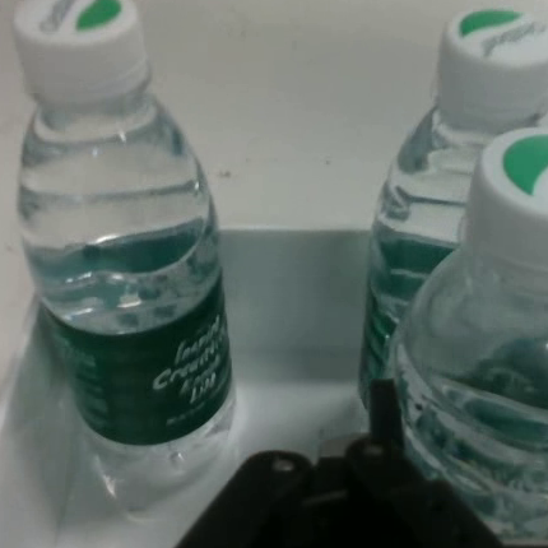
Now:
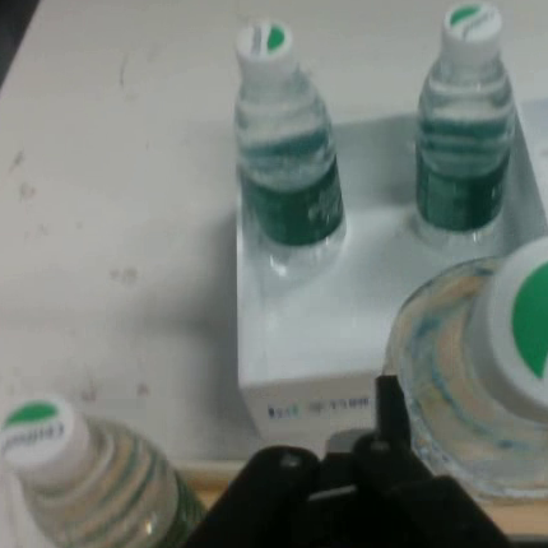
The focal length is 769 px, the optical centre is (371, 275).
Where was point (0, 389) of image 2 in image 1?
out of view
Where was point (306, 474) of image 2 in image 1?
on the gripper
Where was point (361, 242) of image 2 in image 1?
[261, 439]
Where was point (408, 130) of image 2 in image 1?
[357, 260]
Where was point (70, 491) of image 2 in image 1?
out of view
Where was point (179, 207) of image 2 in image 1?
out of view
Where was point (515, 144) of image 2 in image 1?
hidden
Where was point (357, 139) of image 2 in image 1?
[273, 263]
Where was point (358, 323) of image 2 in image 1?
out of view
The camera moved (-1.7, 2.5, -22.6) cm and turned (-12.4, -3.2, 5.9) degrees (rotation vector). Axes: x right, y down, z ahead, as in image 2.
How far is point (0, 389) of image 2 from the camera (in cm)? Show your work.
In image 1: out of view, so can't triangulate
Estimated depth ≈ 51.7 cm
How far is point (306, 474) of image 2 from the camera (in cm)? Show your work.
In image 1: it moves with the camera, so can't triangulate
Estimated depth ≈ 12.6 cm
